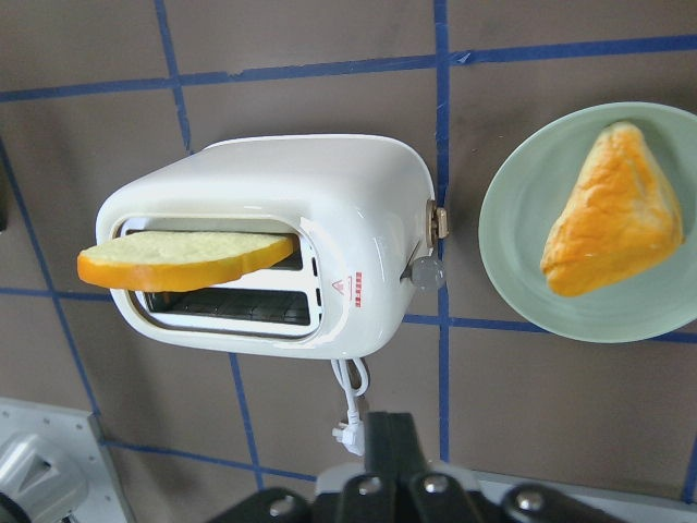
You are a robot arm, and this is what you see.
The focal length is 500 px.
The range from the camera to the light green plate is 41.5 cm.
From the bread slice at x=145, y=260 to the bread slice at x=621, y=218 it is 32.1 cm.
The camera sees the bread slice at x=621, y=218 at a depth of 36.4 cm.
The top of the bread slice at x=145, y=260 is 23.9 cm above the table.
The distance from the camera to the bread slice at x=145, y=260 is 26.7 cm.
